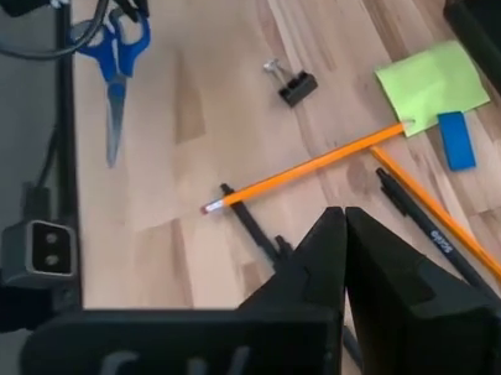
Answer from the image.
If a divider is placed between the orange pencil at <436, 209> and the blue-handled scissors at <111, 36>, on which side of it in the image does the orange pencil at <436, 209> end up, right or left? right
The arm sets a ruler down so it separates the blue-handled scissors at <111, 36> from the black pen at <392, 188>. Which side of the ruler is the black pen at <392, 188> on in the image, left or right? right
Is the black pen at <392, 188> most distant from the left or right edge of the photo? left
Suppose the arm on whichever side of the frame is closer handles the orange pencil at <436, 209>. Is that the right-side arm? yes
Scanning this photo from bottom to top, which of the black pen at <392, 188> or the small blue block at <453, 125> do you reach last? the small blue block
